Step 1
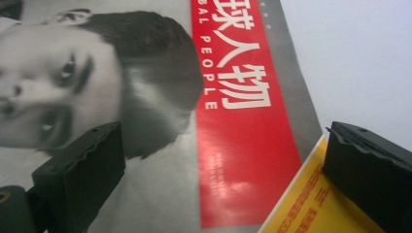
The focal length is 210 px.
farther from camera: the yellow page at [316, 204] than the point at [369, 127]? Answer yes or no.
No.
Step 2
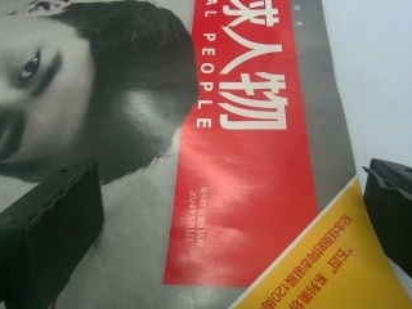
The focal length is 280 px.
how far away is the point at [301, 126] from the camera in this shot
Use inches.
4.4 inches.
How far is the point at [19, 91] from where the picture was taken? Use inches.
4.5 inches.
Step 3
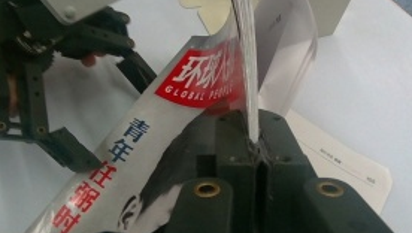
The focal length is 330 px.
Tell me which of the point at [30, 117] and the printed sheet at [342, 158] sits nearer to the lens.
The point at [30, 117].
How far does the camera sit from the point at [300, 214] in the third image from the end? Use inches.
3.7 inches.
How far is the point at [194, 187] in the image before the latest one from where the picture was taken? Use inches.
3.6 inches.
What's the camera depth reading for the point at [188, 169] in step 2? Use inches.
3.7 inches.
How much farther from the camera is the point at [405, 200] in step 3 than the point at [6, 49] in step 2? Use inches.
5.2 inches.
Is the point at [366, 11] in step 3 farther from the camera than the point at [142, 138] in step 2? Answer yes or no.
Yes.
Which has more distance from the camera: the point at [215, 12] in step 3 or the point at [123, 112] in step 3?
The point at [215, 12] in step 3.
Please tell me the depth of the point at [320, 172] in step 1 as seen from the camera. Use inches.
3.9 inches.
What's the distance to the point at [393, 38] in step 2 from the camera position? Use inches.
5.3 inches.
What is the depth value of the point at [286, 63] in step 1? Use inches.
5.2 inches.
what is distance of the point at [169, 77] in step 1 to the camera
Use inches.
4.9 inches.
